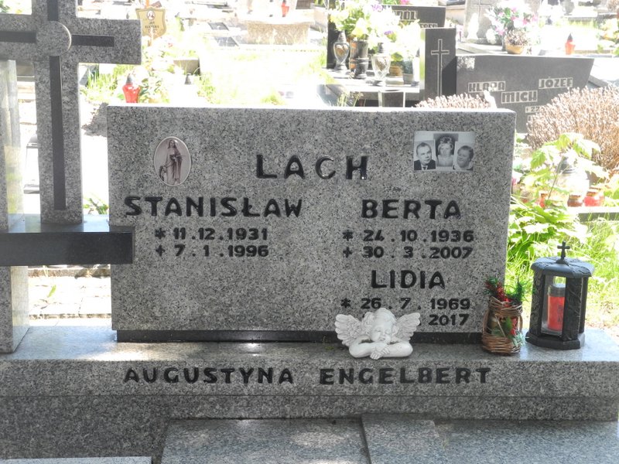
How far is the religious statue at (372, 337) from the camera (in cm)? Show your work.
Endpoints: (335, 331), (419, 324)
True size ≈ 21.2 cm
Size in pixels = sqrt((419 - 335)^2 + (331 - 324)^2) = 84 px
Focal length ≈ 1090 px
Distance = focal length * true size / size in pixels = 1090 * 21.2 / 84 = 275.1 cm
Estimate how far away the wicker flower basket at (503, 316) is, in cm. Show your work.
Endpoints: (496, 278), (495, 354)
True size ≈ 18.7 cm
Size in pixels = sqrt((496 - 495)^2 + (354 - 278)^2) = 76 px
Distance = focal length * true size / size in pixels = 1090 * 18.7 / 76 = 268.2 cm
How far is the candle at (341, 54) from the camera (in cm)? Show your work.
Endpoints: (340, 31), (342, 73)
True size ≈ 32.4 cm
Size in pixels = sqrt((342 - 340)^2 + (73 - 31)^2) = 42 px
Distance = focal length * true size / size in pixels = 1090 * 32.4 / 42 = 840.9 cm
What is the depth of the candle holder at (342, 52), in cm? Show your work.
Endpoints: (341, 30), (341, 73)
True size ≈ 32.6 cm
Size in pixels = 73 - 30 = 43 px
Distance = focal length * true size / size in pixels = 1090 * 32.6 / 43 = 826.4 cm
